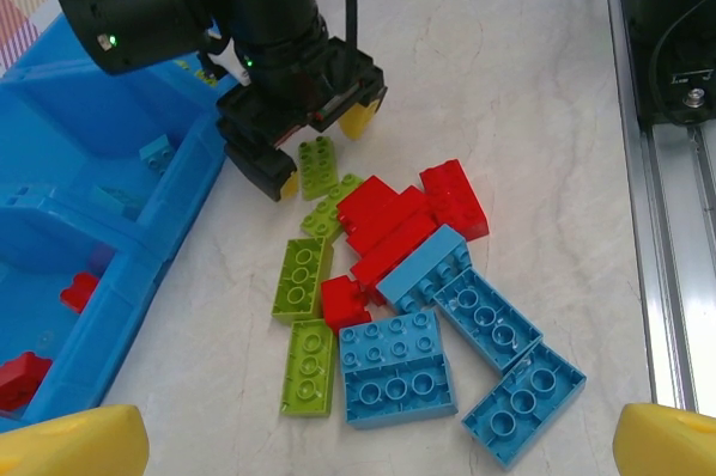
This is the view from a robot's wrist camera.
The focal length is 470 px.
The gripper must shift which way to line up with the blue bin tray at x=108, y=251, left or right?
Left.
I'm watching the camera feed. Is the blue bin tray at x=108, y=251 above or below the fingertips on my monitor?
Above.
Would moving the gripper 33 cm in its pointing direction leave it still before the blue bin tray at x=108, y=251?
No.
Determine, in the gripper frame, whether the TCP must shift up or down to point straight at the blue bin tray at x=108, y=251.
Down.
